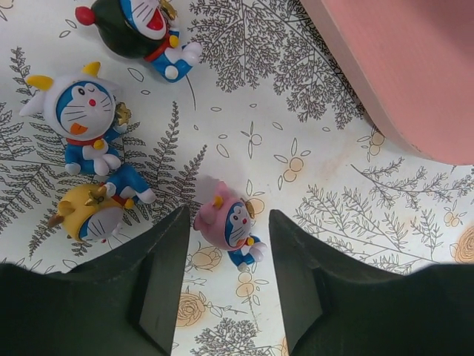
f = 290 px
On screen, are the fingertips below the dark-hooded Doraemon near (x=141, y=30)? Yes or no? Yes
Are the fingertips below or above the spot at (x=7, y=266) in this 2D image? Above
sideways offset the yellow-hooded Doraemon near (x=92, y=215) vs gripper 60 millimeters to the left
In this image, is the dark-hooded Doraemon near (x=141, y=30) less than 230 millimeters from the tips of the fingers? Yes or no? Yes
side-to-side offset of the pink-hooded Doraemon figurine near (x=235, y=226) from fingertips 4 millimeters to the right
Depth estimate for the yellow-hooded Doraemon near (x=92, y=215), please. 128 millimeters
